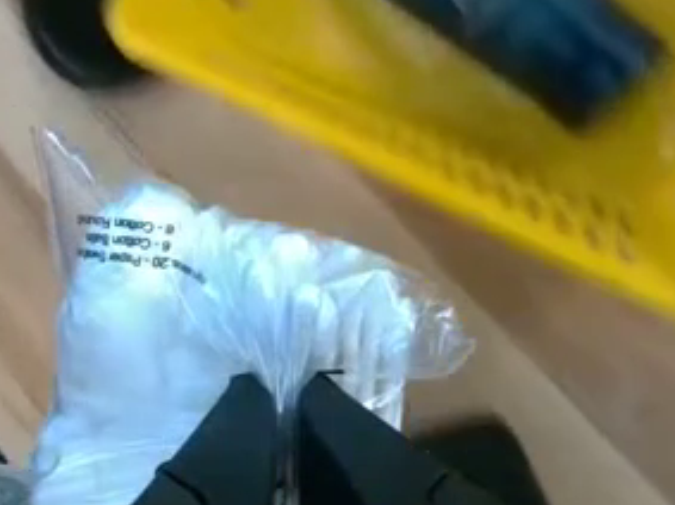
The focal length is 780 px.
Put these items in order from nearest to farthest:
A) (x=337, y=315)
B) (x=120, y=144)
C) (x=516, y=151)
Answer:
(x=337, y=315)
(x=516, y=151)
(x=120, y=144)

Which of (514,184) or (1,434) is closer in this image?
(514,184)

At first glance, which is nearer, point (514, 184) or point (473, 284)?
point (514, 184)

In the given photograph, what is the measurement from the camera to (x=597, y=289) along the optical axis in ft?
0.73

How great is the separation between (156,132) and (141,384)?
151 mm

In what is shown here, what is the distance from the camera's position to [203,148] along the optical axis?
0.25 metres

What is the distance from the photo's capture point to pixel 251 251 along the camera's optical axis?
117 millimetres

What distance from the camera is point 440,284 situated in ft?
0.77

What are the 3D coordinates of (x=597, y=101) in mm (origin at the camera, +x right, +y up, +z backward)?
(58, 35, -189)

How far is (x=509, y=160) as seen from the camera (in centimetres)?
22.2

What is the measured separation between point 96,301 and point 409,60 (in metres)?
0.14

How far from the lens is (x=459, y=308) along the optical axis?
0.23m

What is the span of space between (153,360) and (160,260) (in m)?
0.02

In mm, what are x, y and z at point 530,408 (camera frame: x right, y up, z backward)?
(54, -45, -232)

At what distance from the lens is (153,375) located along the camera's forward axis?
116mm

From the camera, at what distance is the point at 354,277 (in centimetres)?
11.7

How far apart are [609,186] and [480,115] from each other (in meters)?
0.04
